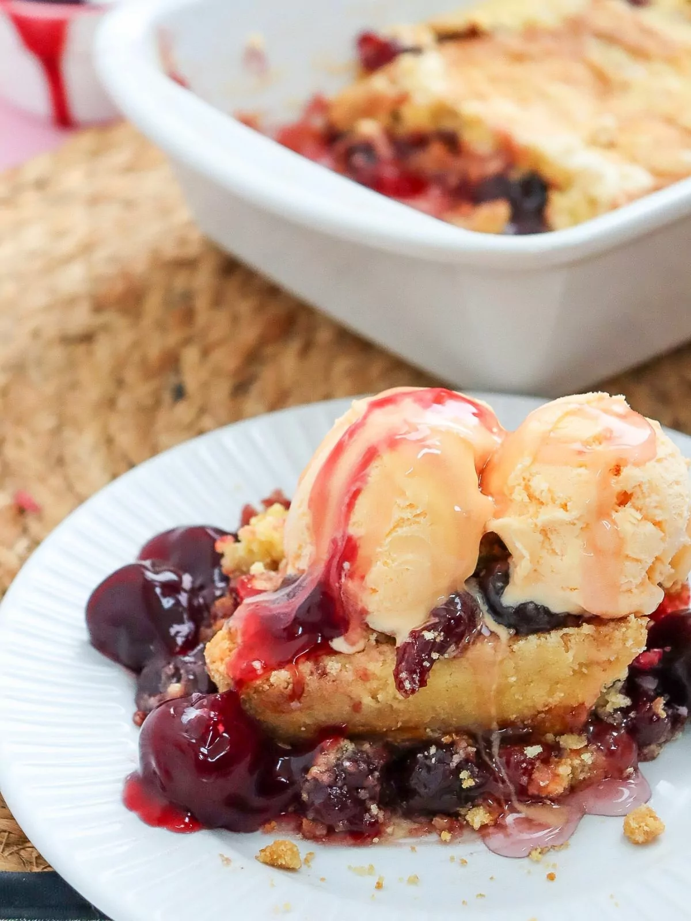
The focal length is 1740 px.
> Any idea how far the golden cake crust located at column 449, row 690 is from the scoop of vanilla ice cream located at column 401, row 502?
Roughly 4.3 cm.
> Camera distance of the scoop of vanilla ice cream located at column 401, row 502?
Roughly 35.1 cm.
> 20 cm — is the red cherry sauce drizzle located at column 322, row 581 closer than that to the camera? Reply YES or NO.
NO.
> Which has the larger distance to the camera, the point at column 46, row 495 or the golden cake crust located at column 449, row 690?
The point at column 46, row 495.
